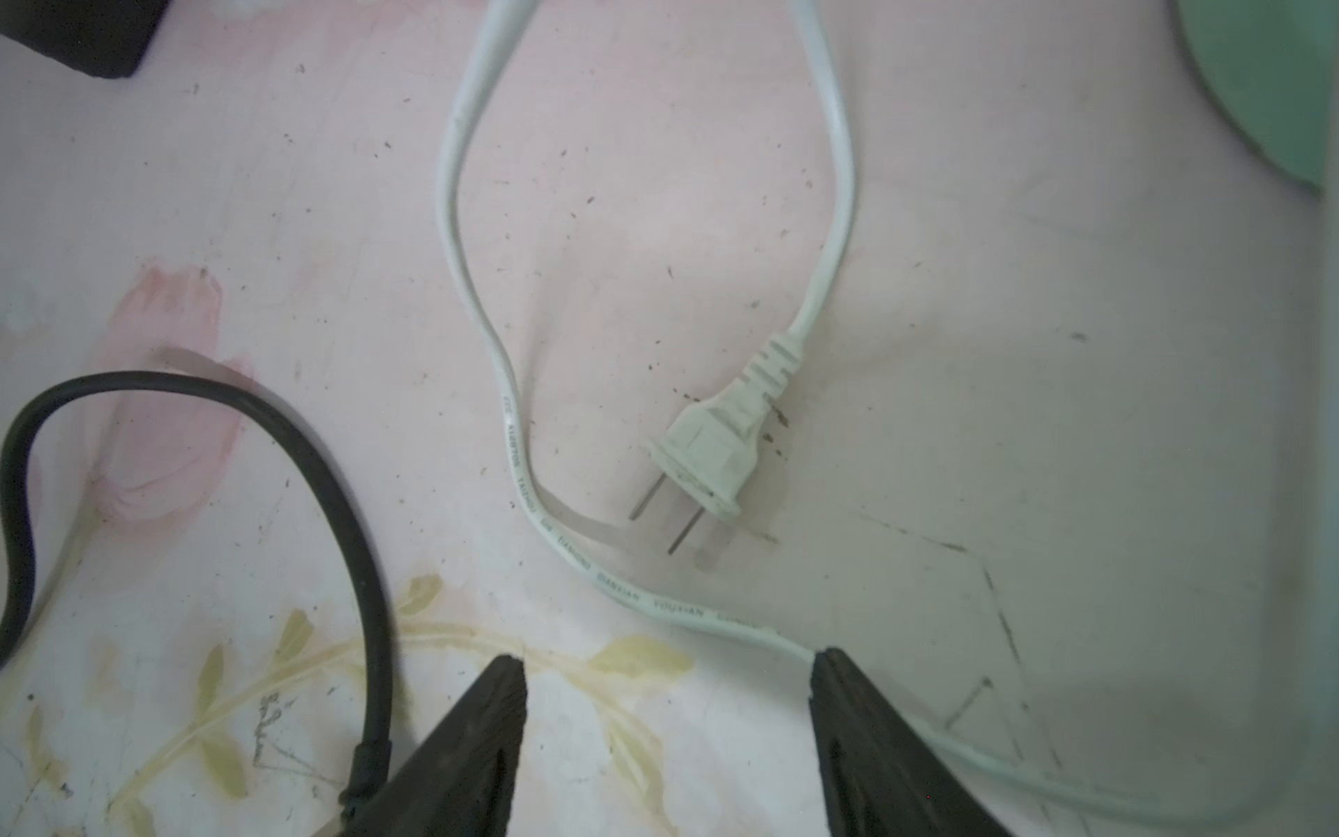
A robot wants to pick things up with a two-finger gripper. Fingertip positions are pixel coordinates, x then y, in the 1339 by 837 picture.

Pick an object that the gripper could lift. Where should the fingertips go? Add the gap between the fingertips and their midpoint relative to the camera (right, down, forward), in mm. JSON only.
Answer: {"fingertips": [[645, 417], [778, 504]], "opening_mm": 41, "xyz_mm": [12, 11, 122]}

